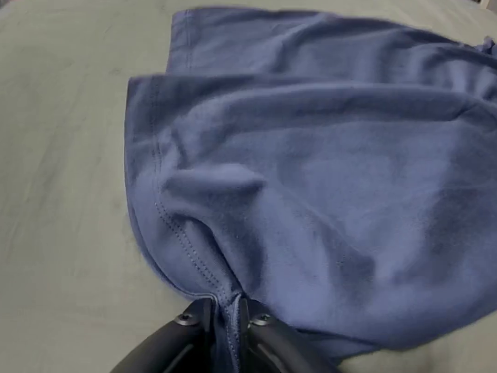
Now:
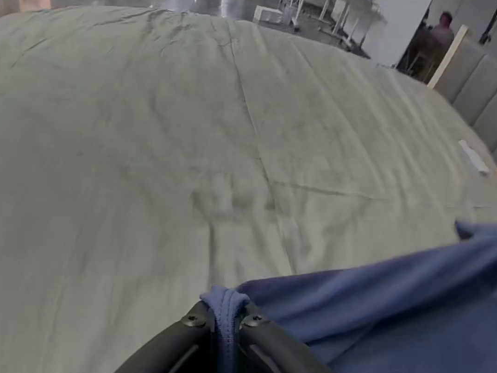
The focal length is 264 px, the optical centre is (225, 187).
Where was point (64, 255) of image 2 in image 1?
[33, 174]
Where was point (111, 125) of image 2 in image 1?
[111, 36]
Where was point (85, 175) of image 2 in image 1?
[74, 84]
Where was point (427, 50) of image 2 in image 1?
out of view
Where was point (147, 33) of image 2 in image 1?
out of view
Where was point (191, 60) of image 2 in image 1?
out of view
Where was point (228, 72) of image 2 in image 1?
out of view
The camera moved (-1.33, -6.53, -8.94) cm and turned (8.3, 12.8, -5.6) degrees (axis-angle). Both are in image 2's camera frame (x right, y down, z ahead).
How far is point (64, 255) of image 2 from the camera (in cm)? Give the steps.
In image 1: (33, 174)
Lens distortion: too large to triangulate
Depth ≈ 20.6 cm
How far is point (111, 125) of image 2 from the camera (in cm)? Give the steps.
In image 1: (111, 36)
Lens distortion: too large to triangulate
Depth ≈ 32.5 cm
